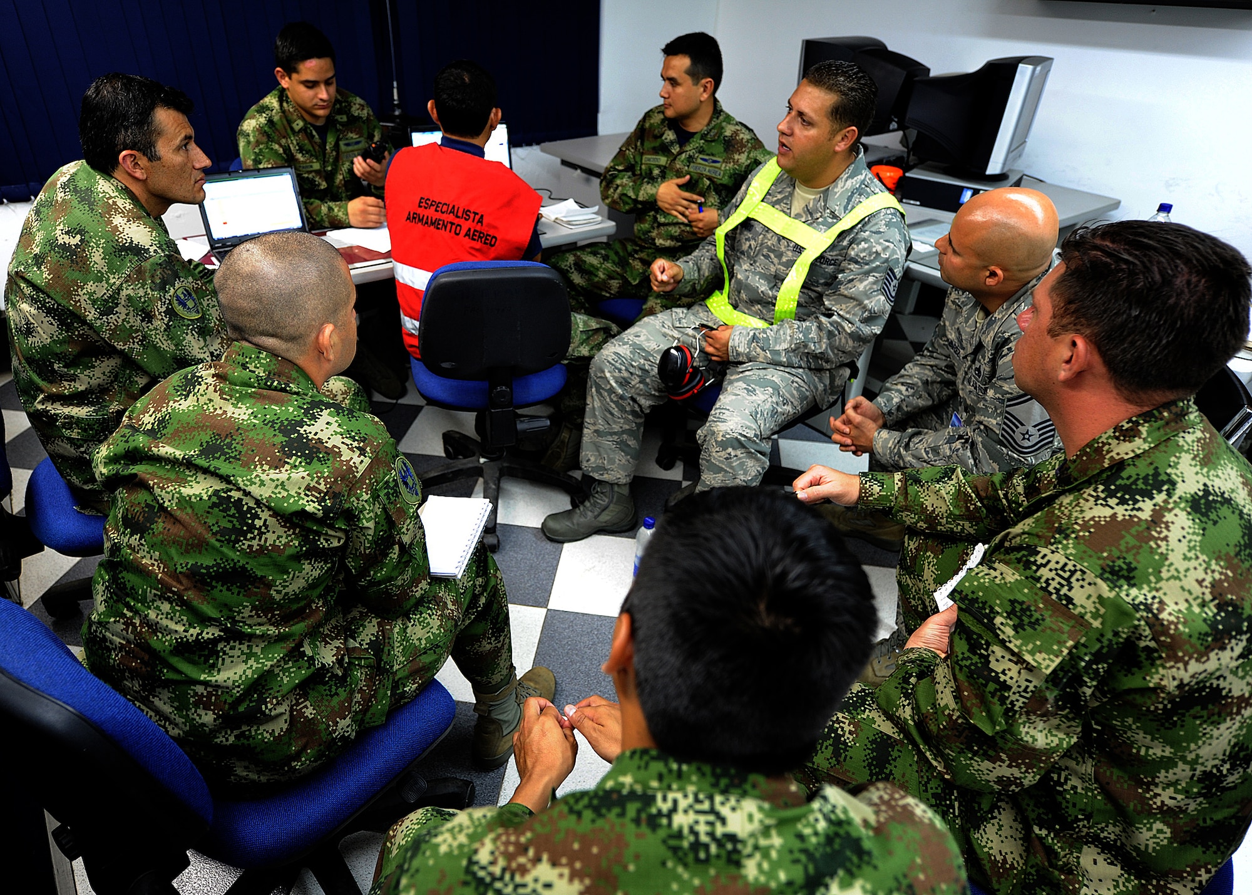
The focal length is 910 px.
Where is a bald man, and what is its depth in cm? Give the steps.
Location: (282, 545)
Edge pixels: (225, 260), (327, 756)
Size in the image = √((327 − 225)² + (756 − 260)²) = 506 px
Real size ≈ 78.9 cm
Distance from the camera = focal length × real size / size in the image = 910 × 78.9 / 506 = 141.9 cm
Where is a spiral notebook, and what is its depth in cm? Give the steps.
Location: (452, 532)
Edge pixels: (441, 577), (461, 498)
Size in the image = √((461 − 441)² + (577 − 498)²) = 81 px
Real size ≈ 16.0 cm
Distance from the camera = focal length × real size / size in the image = 910 × 16.0 / 81 = 179.8 cm
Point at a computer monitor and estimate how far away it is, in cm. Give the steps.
Location: (978, 116)
Edge pixels: (913, 150), (1050, 71)
Size in the image = √((1050 − 913)² + (150 − 71)²) = 158 px
Real size ≈ 54.6 cm
Distance from the camera = focal length × real size / size in the image = 910 × 54.6 / 158 = 314.5 cm
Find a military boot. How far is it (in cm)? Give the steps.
Location: (506, 716)
Edge pixels: (473, 762), (541, 666)
Size in the image = √((541 − 473)² + (762 − 666)²) = 118 px
Real size ≈ 25.8 cm
Distance from the camera = focal length × real size / size in the image = 910 × 25.8 / 118 = 199.0 cm
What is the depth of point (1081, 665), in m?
1.223
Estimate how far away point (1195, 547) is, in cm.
123.0
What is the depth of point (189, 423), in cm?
137.7
